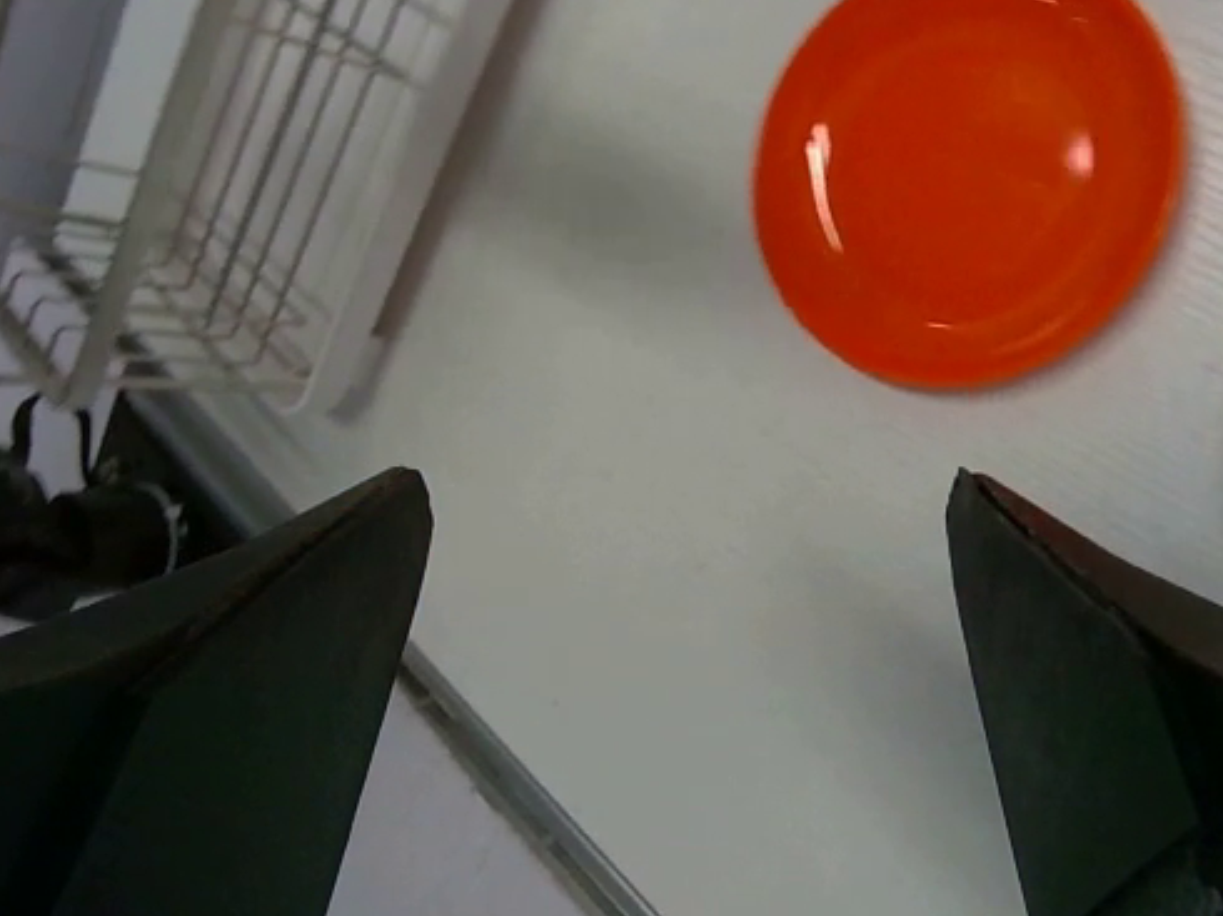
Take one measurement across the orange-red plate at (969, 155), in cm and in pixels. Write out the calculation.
Real size ≈ 14.9 cm
Edge pixels: (757, 163), (1181, 163)
Apparent size = 1181 - 757 = 424 px
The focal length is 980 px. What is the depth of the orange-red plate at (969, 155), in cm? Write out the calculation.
Depth = focal length · real size / apparent size = 980 · 14.9 / 424 = 34.4 cm
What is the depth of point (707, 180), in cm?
40.1
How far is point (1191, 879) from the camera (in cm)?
7.3
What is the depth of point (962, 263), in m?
0.34
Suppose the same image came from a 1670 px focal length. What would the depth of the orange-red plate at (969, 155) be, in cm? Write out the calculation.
Depth = focal length · real size / apparent size = 1670 · 14.9 / 424 = 58.7 cm
